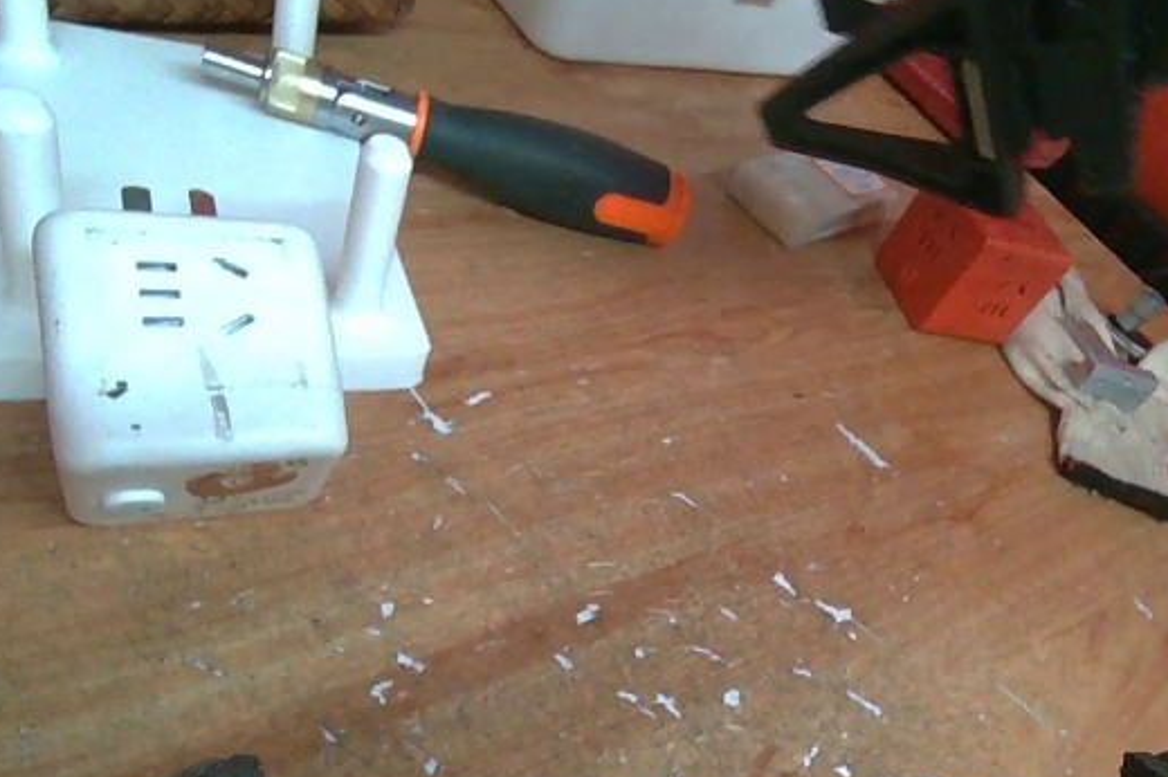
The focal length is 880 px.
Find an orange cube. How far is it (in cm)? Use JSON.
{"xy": [971, 266], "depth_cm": 40.6}
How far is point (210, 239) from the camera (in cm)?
19.2
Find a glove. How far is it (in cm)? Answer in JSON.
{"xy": [1133, 445], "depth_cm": 43.9}
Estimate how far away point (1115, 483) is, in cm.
40.8
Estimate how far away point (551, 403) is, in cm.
30.4
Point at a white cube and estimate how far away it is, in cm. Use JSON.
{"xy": [185, 389], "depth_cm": 18.1}
